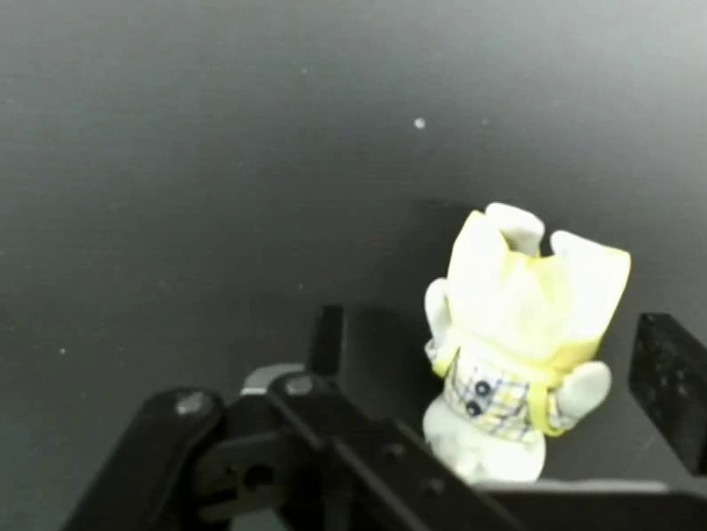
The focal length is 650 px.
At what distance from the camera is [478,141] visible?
16.2 cm

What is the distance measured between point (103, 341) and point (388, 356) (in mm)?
78

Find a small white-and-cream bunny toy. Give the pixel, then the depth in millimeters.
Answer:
(517,325), 149 millimeters

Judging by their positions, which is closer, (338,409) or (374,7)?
(338,409)

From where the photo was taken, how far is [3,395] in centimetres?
18.4

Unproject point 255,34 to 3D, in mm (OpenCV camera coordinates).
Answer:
(-23, -53, 153)

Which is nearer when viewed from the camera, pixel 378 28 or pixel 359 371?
pixel 378 28

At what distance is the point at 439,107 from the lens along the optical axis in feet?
0.52

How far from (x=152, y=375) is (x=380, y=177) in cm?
8.3

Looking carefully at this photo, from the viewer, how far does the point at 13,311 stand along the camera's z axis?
6.90 inches

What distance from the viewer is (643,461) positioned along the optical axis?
0.20 metres

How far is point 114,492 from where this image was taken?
0.09 meters

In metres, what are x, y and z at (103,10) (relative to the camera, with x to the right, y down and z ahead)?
(-0.056, -0.058, 0.150)

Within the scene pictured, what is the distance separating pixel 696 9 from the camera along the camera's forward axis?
0.500 feet

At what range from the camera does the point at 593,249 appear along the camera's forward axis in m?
0.15

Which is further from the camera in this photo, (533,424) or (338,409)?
(533,424)

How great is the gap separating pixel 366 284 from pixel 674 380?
0.08m
